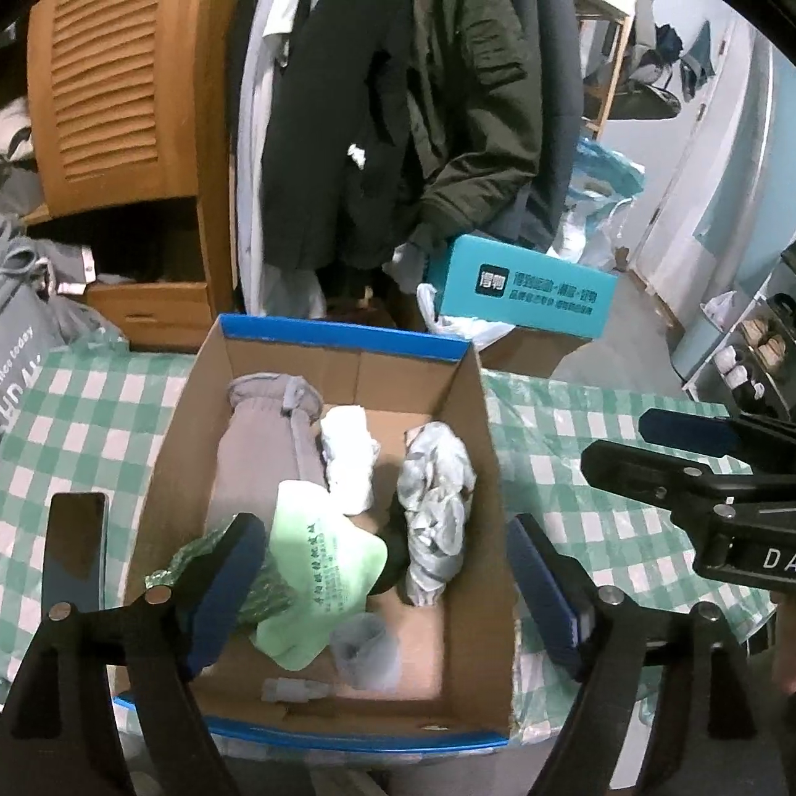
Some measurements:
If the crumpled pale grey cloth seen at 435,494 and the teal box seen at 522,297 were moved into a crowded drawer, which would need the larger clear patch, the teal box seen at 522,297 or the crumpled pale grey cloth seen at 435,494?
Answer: The teal box
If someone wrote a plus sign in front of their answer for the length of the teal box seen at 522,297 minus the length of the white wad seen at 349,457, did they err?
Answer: No
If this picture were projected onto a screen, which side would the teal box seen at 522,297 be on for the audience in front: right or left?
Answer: Right
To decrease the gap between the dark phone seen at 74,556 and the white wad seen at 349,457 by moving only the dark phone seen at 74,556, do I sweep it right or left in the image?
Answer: Right
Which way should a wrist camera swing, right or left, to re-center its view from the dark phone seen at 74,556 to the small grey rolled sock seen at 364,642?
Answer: Right
